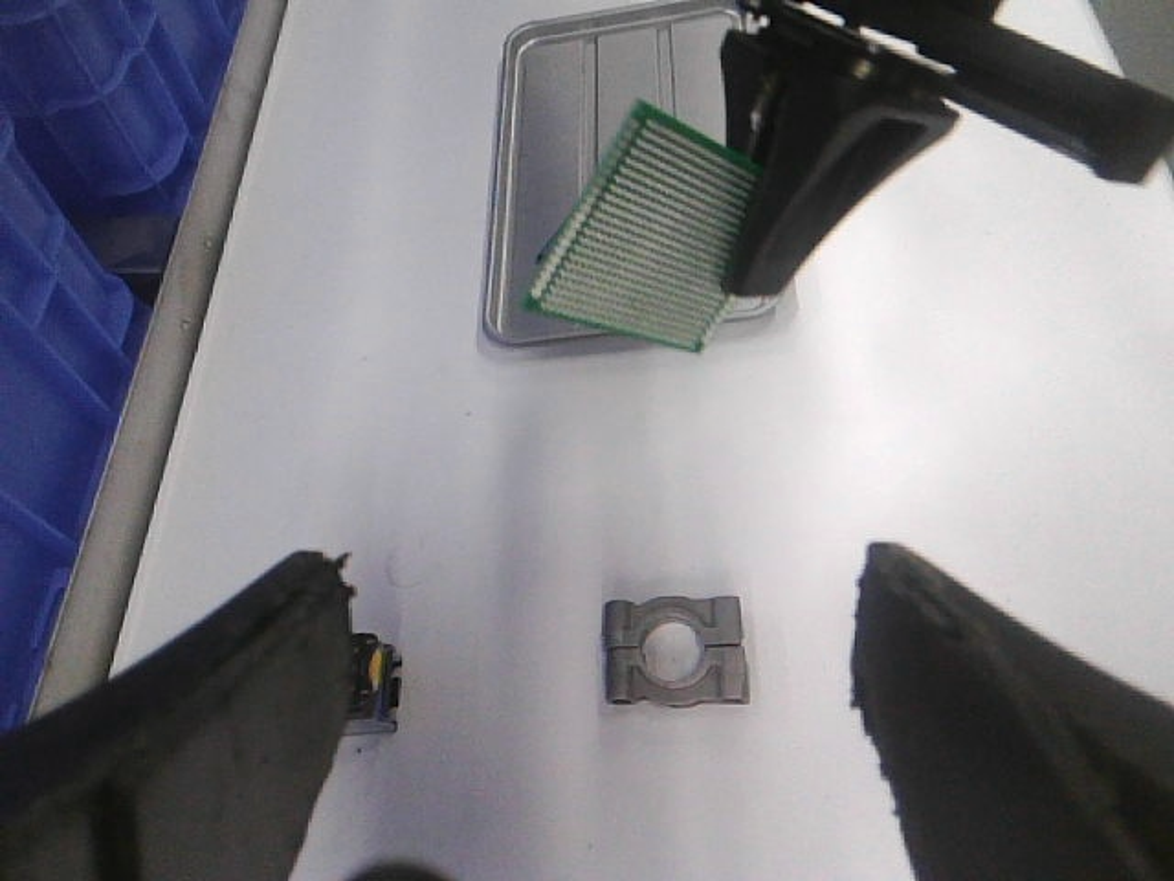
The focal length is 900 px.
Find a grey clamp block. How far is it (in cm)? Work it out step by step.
Location: (719, 680)
Edges: (606, 654), (744, 649)
Size in the image = √((744 − 606)² + (654 − 649)²) = 138 px
True size ≈ 5.1 cm
Depth = focal length × true size / size in the image = 900 × 5.1 / 138 = 33.3 cm
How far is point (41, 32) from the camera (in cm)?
38.7
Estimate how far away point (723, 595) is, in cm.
35.6
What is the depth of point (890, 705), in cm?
10.3
